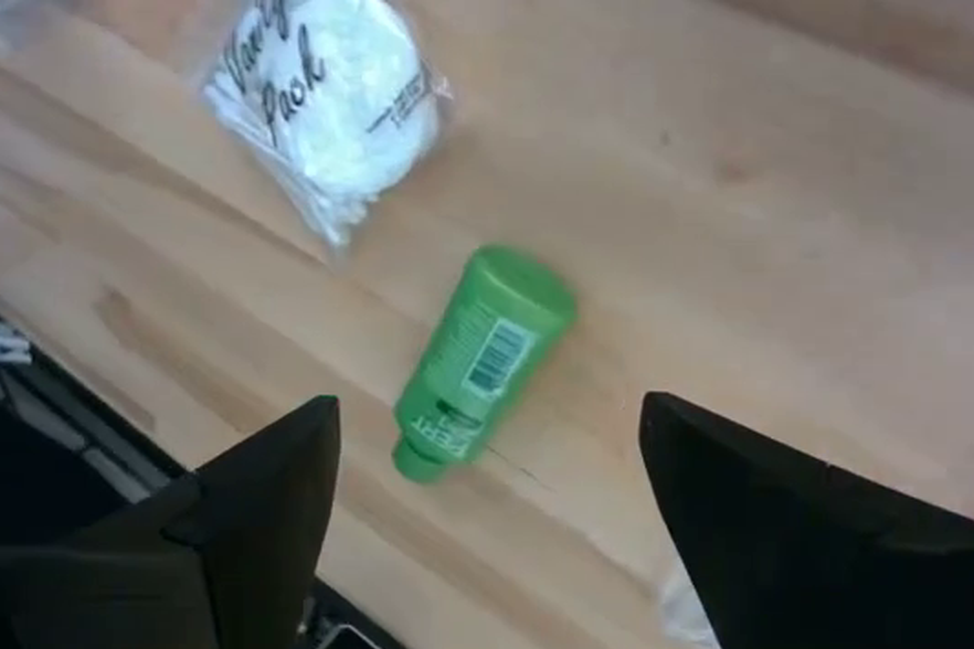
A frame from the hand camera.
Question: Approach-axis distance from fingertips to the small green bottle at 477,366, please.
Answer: 3.1 inches along the approach axis.

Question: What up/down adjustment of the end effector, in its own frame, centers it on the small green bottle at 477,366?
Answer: Move 0.9 inches down.

